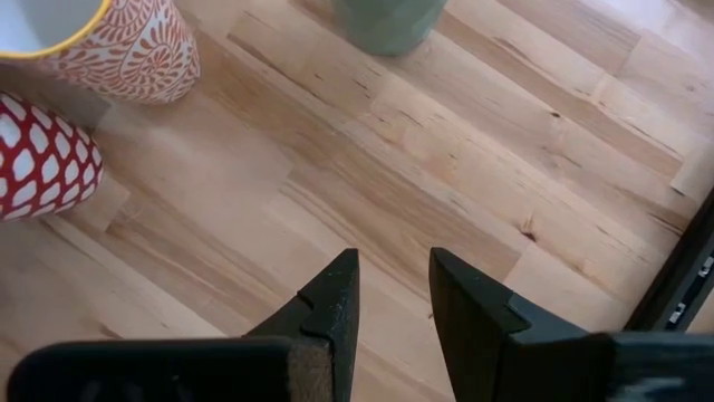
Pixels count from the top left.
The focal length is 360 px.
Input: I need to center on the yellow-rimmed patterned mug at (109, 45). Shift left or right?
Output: left
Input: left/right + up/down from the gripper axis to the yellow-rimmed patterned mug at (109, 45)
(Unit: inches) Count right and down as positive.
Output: (-5.2, -2.6)
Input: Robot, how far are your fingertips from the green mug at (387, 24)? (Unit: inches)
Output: 6.2
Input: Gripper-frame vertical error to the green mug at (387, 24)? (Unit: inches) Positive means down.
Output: -3.1
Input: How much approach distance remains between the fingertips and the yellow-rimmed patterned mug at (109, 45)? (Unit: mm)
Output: 92
